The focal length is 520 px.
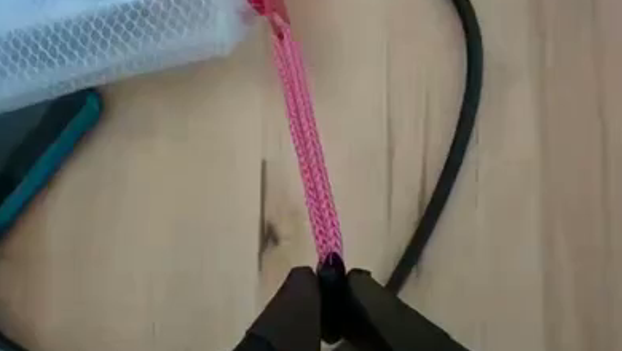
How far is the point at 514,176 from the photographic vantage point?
0.158 metres

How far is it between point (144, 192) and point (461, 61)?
0.117 m

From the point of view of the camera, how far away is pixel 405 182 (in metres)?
0.165

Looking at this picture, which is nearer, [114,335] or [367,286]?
[367,286]

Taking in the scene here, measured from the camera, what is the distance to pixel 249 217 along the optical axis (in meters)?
0.173

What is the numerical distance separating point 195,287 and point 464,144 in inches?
3.88

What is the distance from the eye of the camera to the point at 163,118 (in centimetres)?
18.8

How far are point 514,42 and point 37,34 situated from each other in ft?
0.519

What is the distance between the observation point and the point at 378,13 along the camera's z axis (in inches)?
7.05

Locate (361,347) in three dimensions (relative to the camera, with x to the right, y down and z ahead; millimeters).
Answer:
(7, 24, 71)

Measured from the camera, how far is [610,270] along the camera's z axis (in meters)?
0.147

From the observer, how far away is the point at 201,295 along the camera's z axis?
6.72 inches

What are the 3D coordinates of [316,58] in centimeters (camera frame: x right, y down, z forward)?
(0.1, -4.0, 18.0)

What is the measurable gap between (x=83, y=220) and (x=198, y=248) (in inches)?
1.90

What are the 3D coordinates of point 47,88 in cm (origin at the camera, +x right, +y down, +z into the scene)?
(-9.1, -3.0, 17.2)

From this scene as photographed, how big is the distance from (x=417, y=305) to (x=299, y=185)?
0.053 m

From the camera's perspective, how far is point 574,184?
0.504 feet

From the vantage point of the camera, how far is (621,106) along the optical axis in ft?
0.509

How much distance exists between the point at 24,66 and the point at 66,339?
9.8 cm

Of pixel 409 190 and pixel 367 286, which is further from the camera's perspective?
pixel 409 190

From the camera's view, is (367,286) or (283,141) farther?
(283,141)
